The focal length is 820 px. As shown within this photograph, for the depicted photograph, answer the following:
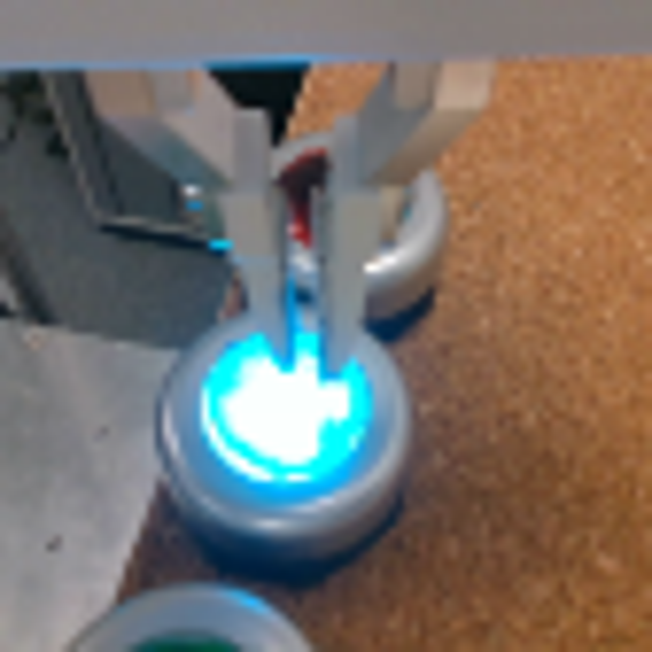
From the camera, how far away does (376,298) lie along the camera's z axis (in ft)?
0.801

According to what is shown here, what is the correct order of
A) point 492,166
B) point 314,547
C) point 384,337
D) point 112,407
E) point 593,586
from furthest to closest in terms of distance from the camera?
point 112,407
point 492,166
point 384,337
point 593,586
point 314,547

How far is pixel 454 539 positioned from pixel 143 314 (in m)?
1.561

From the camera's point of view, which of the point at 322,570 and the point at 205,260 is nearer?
the point at 322,570

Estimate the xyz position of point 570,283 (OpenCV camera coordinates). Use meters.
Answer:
(0.081, -0.015, 0.282)

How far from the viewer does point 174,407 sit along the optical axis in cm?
21.0

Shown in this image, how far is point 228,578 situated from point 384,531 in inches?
1.77

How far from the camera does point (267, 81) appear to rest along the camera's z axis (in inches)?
65.53

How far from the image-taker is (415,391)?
258 millimetres

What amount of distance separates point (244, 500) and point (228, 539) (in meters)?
0.012

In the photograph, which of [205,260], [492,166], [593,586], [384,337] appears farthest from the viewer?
[205,260]

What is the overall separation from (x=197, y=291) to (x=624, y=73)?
1.476m

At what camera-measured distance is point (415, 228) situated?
24.6cm

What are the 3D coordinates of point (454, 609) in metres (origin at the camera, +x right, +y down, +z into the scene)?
(0.032, 0.076, 0.221)

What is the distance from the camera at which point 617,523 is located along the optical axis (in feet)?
0.769

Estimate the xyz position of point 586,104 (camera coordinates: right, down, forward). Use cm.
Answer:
(10.2, -9.0, 33.2)

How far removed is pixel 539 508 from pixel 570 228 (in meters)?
0.109

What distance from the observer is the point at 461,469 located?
24.3 centimetres

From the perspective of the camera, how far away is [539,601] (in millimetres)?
222

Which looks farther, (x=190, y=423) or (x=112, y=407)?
(x=112, y=407)

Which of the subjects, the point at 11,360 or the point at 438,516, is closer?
the point at 438,516

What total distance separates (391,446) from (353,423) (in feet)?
0.038

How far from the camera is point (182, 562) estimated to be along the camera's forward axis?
0.227m
